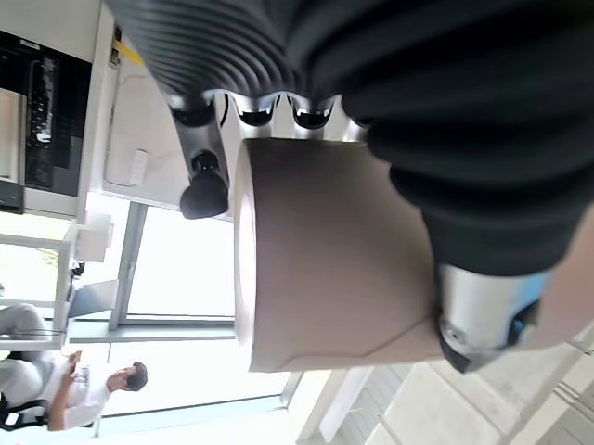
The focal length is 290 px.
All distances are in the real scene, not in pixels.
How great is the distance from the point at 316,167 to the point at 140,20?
5.8cm

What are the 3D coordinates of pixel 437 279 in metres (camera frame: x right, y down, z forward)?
(0.040, 0.012, 0.087)

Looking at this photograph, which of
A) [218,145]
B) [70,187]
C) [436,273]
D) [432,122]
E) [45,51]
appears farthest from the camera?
[70,187]

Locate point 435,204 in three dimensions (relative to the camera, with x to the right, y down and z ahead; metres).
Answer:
(0.030, -0.008, 0.065)

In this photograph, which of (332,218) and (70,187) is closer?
(332,218)

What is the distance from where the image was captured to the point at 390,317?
0.096 meters

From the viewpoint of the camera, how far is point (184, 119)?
0.361 feet

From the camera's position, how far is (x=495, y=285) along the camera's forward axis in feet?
0.240

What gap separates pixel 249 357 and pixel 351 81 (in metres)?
0.085

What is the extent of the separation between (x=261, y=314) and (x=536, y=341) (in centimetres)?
10.6

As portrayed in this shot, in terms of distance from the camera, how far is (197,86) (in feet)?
0.303

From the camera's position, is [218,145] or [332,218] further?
[218,145]

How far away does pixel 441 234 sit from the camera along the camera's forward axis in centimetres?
7.3

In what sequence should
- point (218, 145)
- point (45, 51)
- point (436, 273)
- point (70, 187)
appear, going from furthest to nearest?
point (70, 187) > point (45, 51) > point (218, 145) > point (436, 273)

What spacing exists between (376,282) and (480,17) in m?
0.068

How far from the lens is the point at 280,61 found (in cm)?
7.8

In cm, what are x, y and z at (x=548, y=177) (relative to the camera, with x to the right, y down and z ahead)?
(4.4, -1.1, 5.2)

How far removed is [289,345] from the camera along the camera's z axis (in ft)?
0.298

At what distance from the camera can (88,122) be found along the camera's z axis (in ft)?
3.876

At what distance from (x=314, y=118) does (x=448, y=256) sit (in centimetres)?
8.5

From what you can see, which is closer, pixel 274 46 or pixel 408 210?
pixel 274 46

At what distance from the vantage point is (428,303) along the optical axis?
0.098m

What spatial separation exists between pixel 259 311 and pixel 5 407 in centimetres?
241.0
